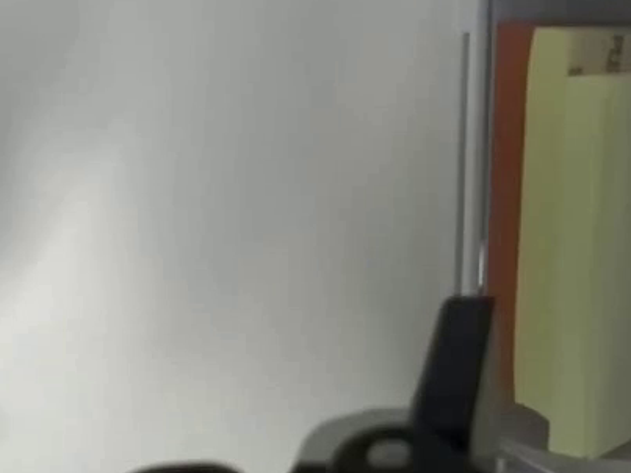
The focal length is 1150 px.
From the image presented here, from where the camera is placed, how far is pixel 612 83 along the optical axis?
0.201m

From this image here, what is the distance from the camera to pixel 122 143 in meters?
0.186

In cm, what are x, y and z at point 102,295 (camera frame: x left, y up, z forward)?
(3.1, -0.9, 19.1)

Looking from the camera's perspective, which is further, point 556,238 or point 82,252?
point 556,238

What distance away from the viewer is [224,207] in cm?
20.2

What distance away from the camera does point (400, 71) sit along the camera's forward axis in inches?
8.69

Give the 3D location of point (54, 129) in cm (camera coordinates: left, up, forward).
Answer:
(3.6, 1.6, 17.9)

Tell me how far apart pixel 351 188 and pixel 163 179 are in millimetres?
40

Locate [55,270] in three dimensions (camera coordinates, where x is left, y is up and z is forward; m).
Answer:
(0.037, -0.005, 0.184)

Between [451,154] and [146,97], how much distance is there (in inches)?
2.80

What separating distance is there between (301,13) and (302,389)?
0.229 feet

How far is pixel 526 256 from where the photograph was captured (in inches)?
8.49

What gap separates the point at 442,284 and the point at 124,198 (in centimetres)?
7.7

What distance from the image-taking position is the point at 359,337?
22.9 centimetres

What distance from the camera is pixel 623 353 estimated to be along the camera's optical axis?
22.1 centimetres

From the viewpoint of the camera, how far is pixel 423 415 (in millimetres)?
127

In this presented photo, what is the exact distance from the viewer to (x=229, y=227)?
203mm

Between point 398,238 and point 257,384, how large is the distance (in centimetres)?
4.0
